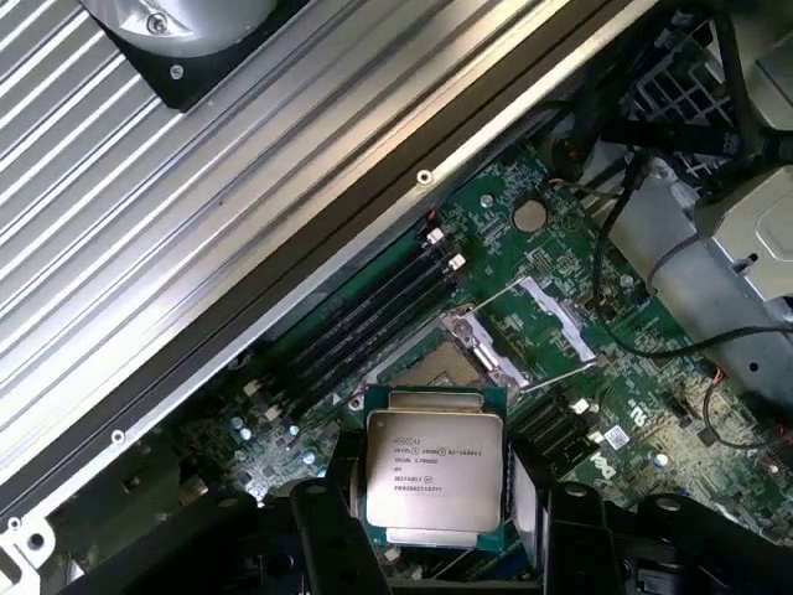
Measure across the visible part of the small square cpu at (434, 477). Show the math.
True size ≈ 4.4 cm
Opposite edges: (433, 546), (436, 387)
Size in the image = √((436 - 433)² + (546 - 387)²) = 159 px
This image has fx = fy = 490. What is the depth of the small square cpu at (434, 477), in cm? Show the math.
Depth = focal length · true size / size in the image = 490 · 4.4 / 159 = 13.6 cm
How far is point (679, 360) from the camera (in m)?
0.30
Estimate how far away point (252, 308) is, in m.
0.16
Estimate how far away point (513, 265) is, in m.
0.31
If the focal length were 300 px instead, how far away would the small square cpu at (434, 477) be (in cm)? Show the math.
Depth = focal length · true size / size in the image = 300 · 4.4 / 159 = 8.3 cm
